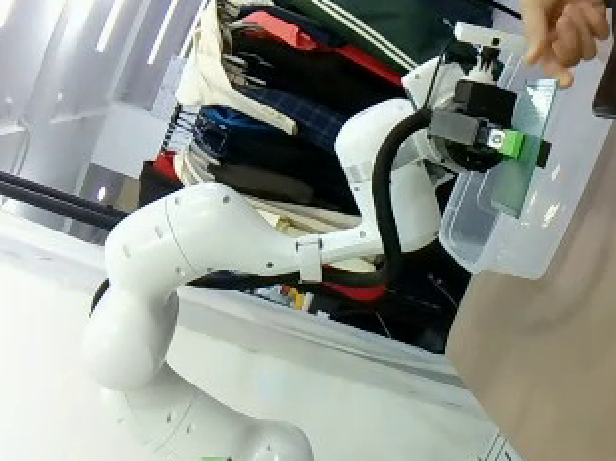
Tell me the distance from the viewpoint to the surface at column 259, row 444. Roughly is fine. Use a full sentence.
Answer:
The surface at column 259, row 444 lies at roughly 99 centimeters from the camera.
What is the depth value of the surface at column 346, row 22? Roughly is fine. Use a full sentence.
Answer:
The camera depth at the surface at column 346, row 22 is 190 centimeters.
Tell me how far into the scene the surface at column 324, row 384 sits, measured from the camera. Roughly is fine. Use a full sentence.
Answer:
From the lens, the surface at column 324, row 384 is about 208 centimeters away.
Camera-to-surface at column 285, row 64 range? Roughly is fine. Use a full sentence.
Answer:
Along the camera's viewing axis, the surface at column 285, row 64 is 197 centimeters out.
Which is nearer to us in this shot, the surface at column 86, row 86 or the surface at column 118, row 122? Use a full sentence.
Answer:
Of the two, the surface at column 86, row 86 and the surface at column 118, row 122, the one nearest the camera is the surface at column 86, row 86.
